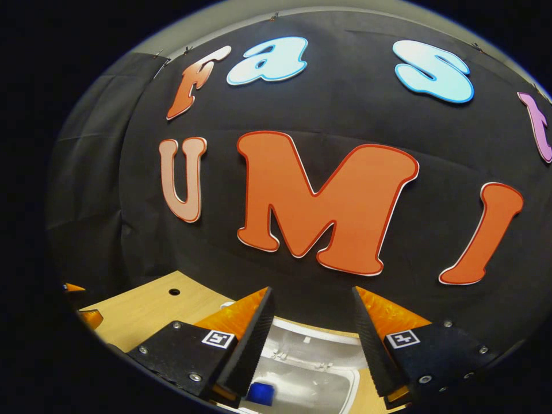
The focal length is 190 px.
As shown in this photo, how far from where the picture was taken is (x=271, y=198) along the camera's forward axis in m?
0.36

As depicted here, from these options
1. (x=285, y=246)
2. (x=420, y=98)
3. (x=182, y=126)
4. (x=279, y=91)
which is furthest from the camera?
(x=182, y=126)

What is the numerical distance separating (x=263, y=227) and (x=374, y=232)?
0.737 feet

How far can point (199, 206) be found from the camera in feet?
1.58

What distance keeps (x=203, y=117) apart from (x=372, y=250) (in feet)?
1.73

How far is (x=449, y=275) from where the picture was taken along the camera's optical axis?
227mm

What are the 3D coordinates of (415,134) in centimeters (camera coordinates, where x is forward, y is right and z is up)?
(21.1, 21.5, 13.8)

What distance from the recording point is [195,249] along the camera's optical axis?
572mm

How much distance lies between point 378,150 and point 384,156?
15 millimetres

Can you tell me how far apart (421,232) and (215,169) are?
0.46 m

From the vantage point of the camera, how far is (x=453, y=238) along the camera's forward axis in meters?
0.21

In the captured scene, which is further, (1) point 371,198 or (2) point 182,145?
(2) point 182,145

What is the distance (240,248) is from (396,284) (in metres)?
0.38

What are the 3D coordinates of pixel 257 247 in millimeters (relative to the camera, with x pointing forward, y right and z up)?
(422, -46, -106)

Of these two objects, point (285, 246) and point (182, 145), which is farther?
point (182, 145)

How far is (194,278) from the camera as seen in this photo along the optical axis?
2.267 feet

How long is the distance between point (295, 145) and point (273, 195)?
116mm

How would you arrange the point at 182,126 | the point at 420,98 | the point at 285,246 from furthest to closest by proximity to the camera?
the point at 182,126 > the point at 285,246 > the point at 420,98

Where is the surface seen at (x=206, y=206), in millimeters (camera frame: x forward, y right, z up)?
(468, -188, 4)

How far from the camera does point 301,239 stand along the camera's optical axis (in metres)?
0.36

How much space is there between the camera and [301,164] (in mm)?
313

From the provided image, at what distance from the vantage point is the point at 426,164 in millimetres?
215

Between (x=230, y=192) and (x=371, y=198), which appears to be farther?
(x=230, y=192)
